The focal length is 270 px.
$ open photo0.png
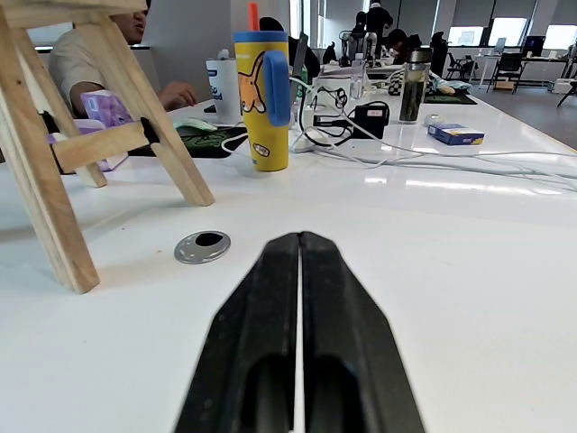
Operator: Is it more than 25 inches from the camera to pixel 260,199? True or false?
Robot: false
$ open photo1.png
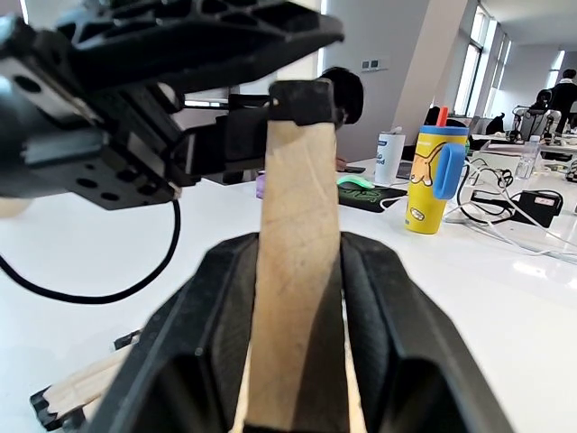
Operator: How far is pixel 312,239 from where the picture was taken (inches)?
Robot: 3.6
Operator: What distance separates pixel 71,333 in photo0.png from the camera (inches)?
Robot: 8.1
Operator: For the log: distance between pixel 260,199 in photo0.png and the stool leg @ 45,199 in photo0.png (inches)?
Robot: 9.3
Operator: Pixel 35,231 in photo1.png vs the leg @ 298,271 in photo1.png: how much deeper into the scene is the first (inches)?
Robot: 16.1
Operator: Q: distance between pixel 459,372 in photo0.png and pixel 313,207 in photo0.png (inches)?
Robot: 9.7
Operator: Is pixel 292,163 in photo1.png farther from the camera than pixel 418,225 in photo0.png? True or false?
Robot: false
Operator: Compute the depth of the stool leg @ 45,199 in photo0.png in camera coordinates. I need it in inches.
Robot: 8.2
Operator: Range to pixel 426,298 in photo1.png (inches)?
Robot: 2.4
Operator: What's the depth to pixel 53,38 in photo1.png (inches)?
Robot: 3.8
